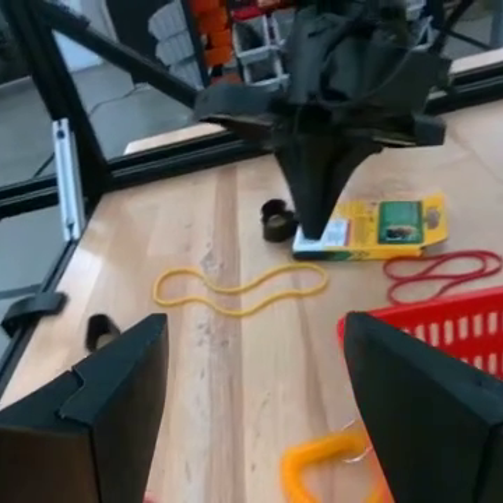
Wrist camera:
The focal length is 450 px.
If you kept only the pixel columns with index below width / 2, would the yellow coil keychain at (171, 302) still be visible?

yes

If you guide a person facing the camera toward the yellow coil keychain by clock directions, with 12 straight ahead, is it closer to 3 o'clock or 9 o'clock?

3 o'clock

